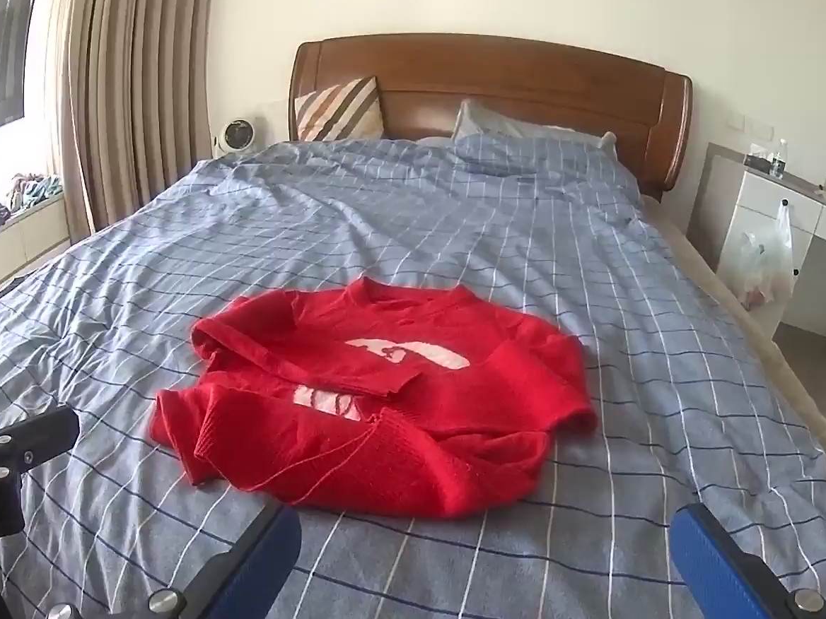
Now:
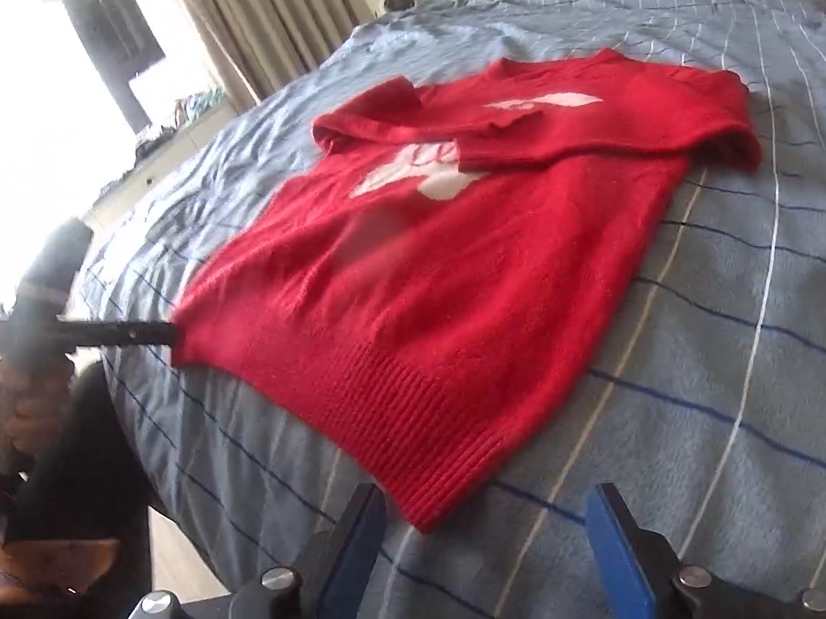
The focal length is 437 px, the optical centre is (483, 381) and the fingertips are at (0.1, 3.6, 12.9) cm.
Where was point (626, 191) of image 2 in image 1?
[508, 477]
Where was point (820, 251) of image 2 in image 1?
[643, 513]
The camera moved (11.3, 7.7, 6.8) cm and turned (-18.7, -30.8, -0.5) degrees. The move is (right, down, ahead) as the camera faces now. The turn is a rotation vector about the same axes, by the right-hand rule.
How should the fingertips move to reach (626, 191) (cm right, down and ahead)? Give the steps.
In image 1: (508, 477)
Lens distortion: too large to triangulate
Estimated depth ≈ 20.8 cm
Right of the camera ≈ 7.7 cm
Down from the camera ≈ -10.1 cm
From the fingertips = (right, down, depth) − fingertips = (7.7, -10.1, 20.8) − (0.1, 3.6, 12.9) = (7.6, -13.7, 7.9) cm
Between the fingers? no
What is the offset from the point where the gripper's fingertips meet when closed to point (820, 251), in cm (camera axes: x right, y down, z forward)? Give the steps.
In image 1: (643, 513)
Lens distortion: too large to triangulate
Estimated depth ≈ 16.0 cm
Right of the camera ≈ 16.6 cm
Down from the camera ≈ -6.4 cm
From the fingertips = (right, down, depth) − fingertips = (16.6, -6.4, 16.0) − (0.1, 3.6, 12.9) = (16.5, -10.0, 3.1) cm
Between the fingers? no
